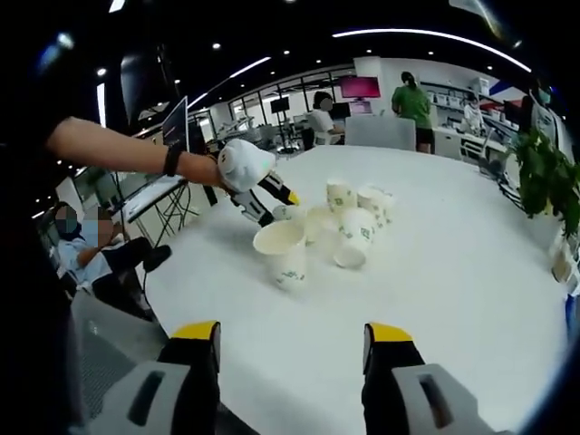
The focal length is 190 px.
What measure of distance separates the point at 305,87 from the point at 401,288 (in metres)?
5.63

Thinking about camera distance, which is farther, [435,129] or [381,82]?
[381,82]

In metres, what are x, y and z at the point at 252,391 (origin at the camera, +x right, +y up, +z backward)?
(-0.046, -0.189, -0.164)

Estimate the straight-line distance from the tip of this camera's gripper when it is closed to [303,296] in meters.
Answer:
0.15

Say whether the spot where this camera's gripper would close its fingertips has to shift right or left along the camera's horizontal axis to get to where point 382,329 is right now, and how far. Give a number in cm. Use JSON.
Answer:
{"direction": "right", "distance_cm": 4.1}

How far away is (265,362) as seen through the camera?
0.20 metres

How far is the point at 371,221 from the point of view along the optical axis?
0.989ft

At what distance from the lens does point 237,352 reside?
21.2cm

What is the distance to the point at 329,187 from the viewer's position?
0.39 metres

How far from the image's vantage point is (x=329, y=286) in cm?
27.9

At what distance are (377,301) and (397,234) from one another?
167 mm

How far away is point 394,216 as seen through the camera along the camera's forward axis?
0.39m

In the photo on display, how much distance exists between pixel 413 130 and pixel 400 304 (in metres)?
1.02

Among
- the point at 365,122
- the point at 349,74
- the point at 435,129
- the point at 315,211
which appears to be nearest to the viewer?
the point at 315,211

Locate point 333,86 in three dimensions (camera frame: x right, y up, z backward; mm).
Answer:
(1117, 3835, -3797)

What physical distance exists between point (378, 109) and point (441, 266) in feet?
14.70

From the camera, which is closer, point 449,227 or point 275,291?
point 275,291

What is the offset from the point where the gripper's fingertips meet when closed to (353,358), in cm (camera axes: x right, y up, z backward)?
(6.3, -9.3, -5.3)

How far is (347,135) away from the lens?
1015 millimetres

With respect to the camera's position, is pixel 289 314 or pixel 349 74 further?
pixel 349 74

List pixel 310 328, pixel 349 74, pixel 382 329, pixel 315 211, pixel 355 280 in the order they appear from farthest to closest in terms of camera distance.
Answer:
pixel 349 74
pixel 315 211
pixel 355 280
pixel 310 328
pixel 382 329

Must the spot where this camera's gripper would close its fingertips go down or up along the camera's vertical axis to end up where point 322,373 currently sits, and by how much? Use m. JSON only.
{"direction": "down", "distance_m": 0.108}

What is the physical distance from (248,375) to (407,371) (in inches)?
8.08

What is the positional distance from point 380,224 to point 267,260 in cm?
22.8

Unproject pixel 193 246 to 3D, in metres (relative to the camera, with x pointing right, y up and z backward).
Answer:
(-0.253, -0.034, -0.447)

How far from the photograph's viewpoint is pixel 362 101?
86.86 inches

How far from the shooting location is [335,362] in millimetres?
183
